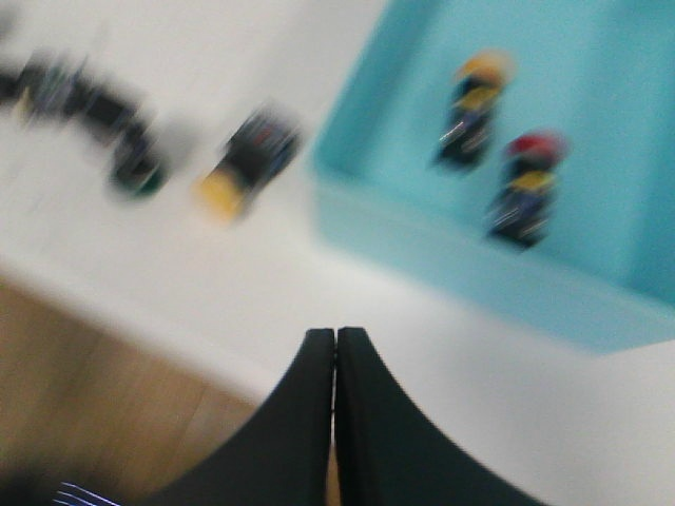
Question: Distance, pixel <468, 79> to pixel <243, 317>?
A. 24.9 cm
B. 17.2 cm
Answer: A

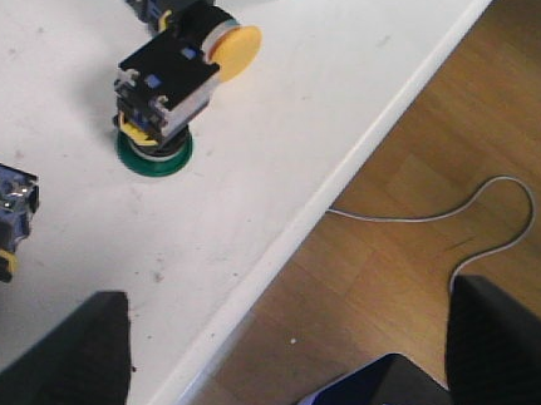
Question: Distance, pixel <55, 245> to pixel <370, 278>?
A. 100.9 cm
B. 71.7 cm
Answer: A

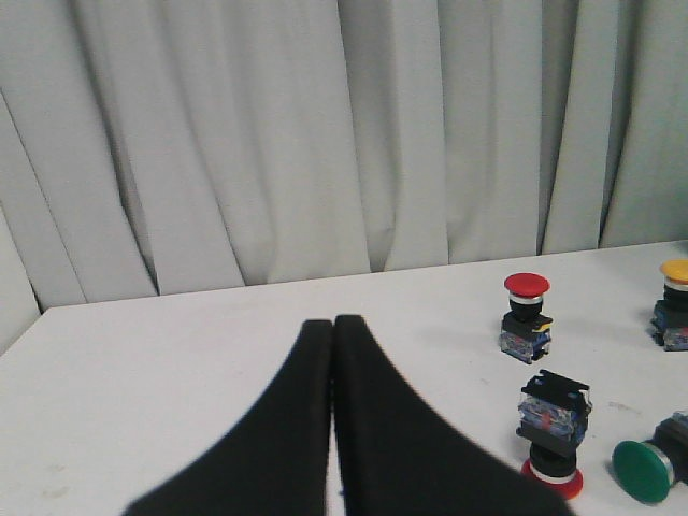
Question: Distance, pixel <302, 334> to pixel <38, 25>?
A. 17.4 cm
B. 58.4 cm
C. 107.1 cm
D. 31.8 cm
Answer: B

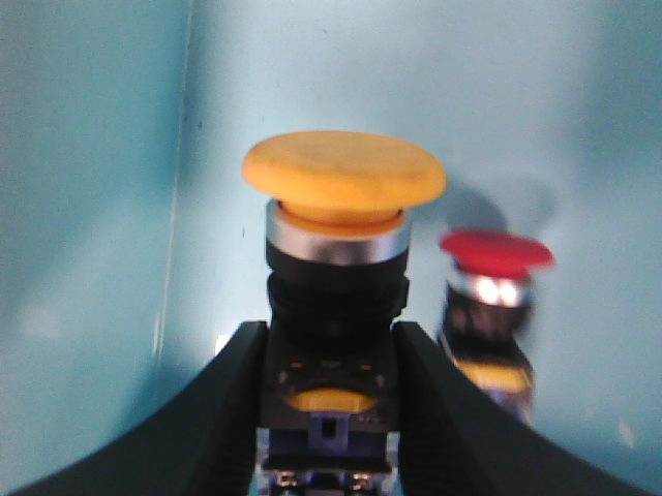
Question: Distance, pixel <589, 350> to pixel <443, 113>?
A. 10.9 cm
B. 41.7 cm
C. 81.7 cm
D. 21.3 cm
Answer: A

